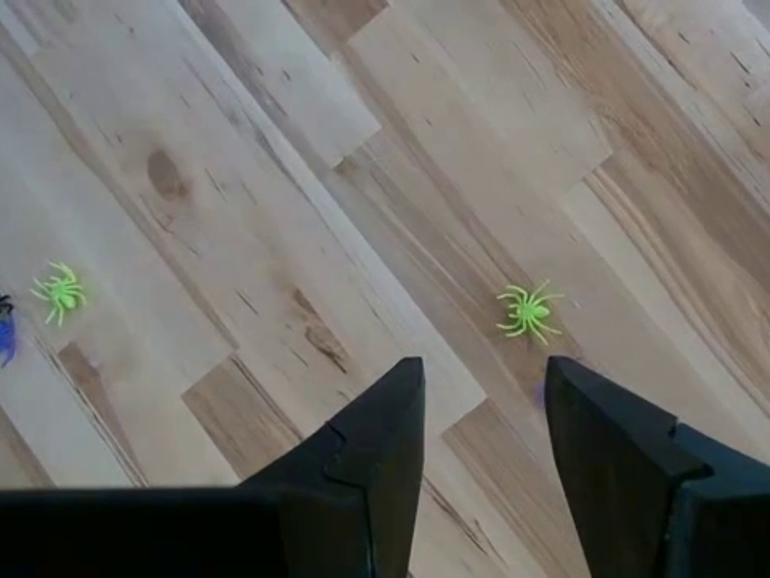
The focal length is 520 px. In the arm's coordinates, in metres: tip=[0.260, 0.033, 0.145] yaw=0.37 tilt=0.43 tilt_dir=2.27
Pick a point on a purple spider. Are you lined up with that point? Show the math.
Purple spider: at (0, 339)
Where the gripper would land: (508, 340)
Gap right in the image ≈ -0.286 m
Gap up in the image ≈ -0.002 m
Image right, in the arm's axes = (cos(yaw), sin(yaw)) = (cos(0.37), sin(0.37)) = (0.932, 0.362)
Image up, in the arm's axes = (-sin(yaw), cos(yaw)) = (-0.362, 0.932)
Move = gap right * image right + gap up * image up = -0.286 * (0.932, 0.362) + (-0.002) * (-0.362, 0.932) = (-0.266, -0.105) m
Goal = tip + move = (0.260, 0.033) + (-0.266, -0.105) = (-0.006, -0.072) m
Distance to move = sqrt((-0.266)^2 + (-0.105)^2) = 0.286 m
Lined up (within 0.02 m)? 0.286 >= 0.02, so no
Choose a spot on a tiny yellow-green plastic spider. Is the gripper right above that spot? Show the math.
Tiny yellow-green plastic spider: at (64, 291)
Where the gripper would land: (508, 340)
Gap right in the image ≈ -0.246 m
Gap up in the image ≈ 0.026 m
Image right, in the arm's axes = (cos(yaw), sin(yaw)) = (cos(0.37), sin(0.37)) = (0.932, 0.362)
Image up, in the arm's axes = (-sin(yaw), cos(yaw)) = (-0.362, 0.932)
Move = gap right * image right + gap up * image up = -0.246 * (0.932, 0.362) + 0.026 * (-0.362, 0.932) = (-0.239, -0.065) m
Goal = tip + move = (0.260, 0.033) + (-0.239, -0.065) = (0.021, -0.032) m
Distance to move = sqrt((-0.239)^2 + (-0.065)^2) = 0.248 m
Lined up (within 0.02 m)? 0.248 >= 0.02, so no
